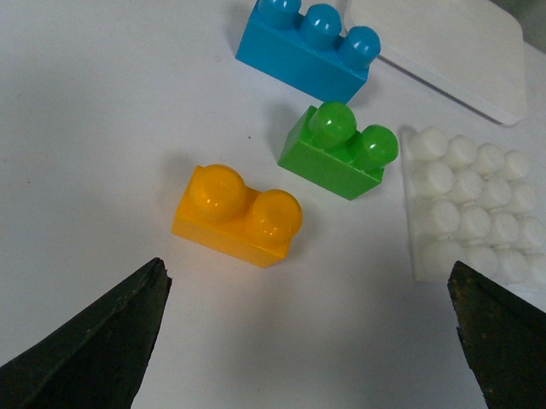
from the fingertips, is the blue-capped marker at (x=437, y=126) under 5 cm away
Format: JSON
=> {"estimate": null}
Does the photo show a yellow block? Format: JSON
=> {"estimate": true}
